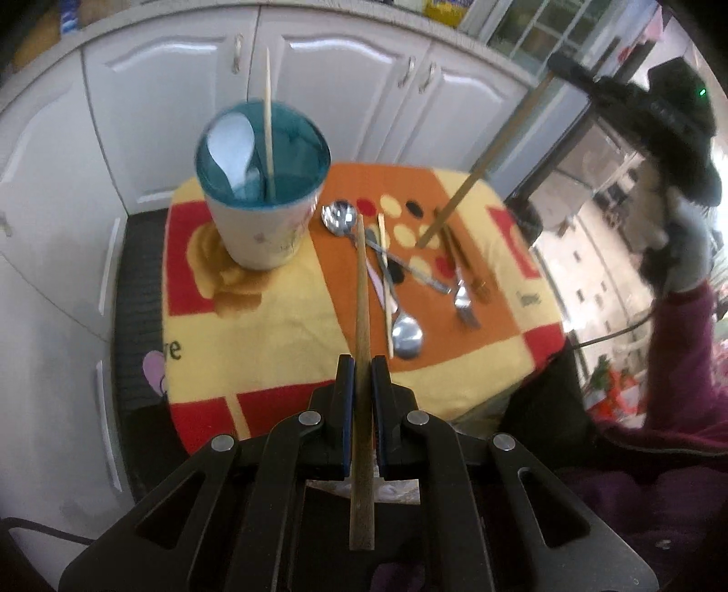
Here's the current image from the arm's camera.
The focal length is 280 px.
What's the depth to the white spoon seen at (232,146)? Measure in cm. Roughly 21.9 centimetres.
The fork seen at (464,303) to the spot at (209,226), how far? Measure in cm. They're about 34.4 centimetres apart.
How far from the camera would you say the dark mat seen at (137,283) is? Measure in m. Maybe 0.687 metres.
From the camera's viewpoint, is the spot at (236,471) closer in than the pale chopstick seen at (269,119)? yes
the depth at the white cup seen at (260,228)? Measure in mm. It's 220 millimetres away.
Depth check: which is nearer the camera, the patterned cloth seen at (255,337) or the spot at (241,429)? It's the spot at (241,429).
